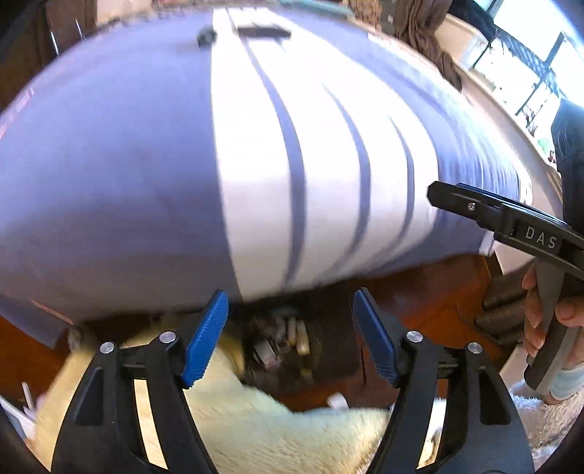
How far back from the lens is the reddish wooden floor at column 431, row 292?
Around 69.3 cm.
Find the depth of the spot at column 402, row 146.
Around 17.2 cm.
How much extra distance from the camera does the spot at column 300, row 58 have compared with the spot at column 115, row 167?
Around 12.2 cm.
is the spot at column 309, row 82 more distant from the lens than the spot at column 278, row 101
True or false?
True.
Distance of the spot at column 266, row 333 from the lens?
Around 49.0 cm.
Estimate how far from the lens the spot at column 247, row 165 is.
Around 13.0 cm.
How far is the spot at column 300, row 58 from the reddish wooden floor at column 431, row 292?
Around 81.0 cm.
Distance of the spot at column 266, row 333 relative to the spot at column 247, row 165?
Around 45.2 cm.
